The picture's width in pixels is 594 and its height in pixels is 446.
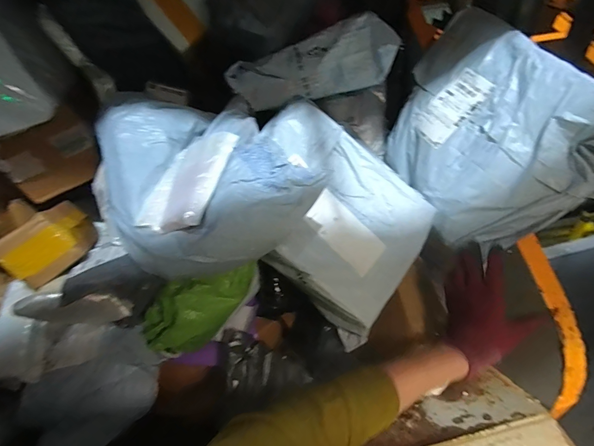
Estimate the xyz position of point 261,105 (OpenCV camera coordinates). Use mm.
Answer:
(-73, -240, 689)

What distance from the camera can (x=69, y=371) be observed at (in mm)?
503

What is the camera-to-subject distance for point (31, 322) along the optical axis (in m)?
0.51

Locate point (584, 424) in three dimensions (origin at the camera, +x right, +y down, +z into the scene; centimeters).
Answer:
(120.0, 83.8, 144.5)

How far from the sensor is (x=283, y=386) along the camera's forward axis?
41.7 cm

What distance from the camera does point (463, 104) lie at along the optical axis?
0.58 meters

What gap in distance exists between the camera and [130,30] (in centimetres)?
66.0

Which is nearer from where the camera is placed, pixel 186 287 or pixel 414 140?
pixel 186 287

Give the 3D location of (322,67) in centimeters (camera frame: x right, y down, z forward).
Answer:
(4.9, -30.4, 66.3)

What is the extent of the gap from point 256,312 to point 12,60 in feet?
2.07

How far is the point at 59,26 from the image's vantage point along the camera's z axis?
2.042 feet

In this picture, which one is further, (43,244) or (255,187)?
(43,244)

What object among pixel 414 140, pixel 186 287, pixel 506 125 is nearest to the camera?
pixel 186 287

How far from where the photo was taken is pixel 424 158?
0.63 m

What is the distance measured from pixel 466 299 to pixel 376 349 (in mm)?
156

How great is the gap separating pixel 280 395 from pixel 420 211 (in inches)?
14.11

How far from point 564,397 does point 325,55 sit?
710 mm

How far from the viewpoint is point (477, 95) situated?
1.869 ft

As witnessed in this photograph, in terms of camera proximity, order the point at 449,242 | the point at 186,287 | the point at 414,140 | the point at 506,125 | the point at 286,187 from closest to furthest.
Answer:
the point at 286,187
the point at 186,287
the point at 506,125
the point at 449,242
the point at 414,140

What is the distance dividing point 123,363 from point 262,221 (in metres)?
0.30

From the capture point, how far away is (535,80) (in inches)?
19.85

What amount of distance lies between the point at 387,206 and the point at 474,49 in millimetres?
306
